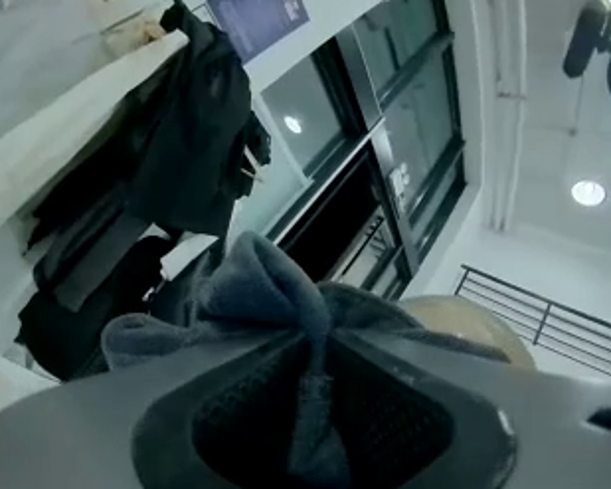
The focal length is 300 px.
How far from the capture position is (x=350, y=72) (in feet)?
5.984

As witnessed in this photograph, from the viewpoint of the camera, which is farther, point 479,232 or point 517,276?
point 479,232

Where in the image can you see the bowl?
(471,327)

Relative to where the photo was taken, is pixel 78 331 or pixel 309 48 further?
pixel 309 48

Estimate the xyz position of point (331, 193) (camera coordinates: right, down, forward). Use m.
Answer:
(0.192, -0.379, 2.187)

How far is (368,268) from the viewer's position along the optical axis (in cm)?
322.4

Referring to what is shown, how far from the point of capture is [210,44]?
0.700 m

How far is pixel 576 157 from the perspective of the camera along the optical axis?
125.45 inches

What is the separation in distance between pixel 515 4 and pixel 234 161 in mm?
3516

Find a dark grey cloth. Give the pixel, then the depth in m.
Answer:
[261,286], 0.109 m

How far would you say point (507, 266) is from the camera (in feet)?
15.339

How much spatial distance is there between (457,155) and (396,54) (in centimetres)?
214.6

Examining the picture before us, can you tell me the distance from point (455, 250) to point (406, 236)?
4.997 ft

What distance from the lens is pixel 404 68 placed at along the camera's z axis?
253.5 centimetres

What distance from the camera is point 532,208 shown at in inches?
176.20

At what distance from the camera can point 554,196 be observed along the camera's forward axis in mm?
3963

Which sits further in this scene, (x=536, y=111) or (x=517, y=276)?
(x=517, y=276)

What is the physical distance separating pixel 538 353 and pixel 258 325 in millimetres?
5495

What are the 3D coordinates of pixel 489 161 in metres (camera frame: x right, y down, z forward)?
(2.865, -1.199, 4.064)
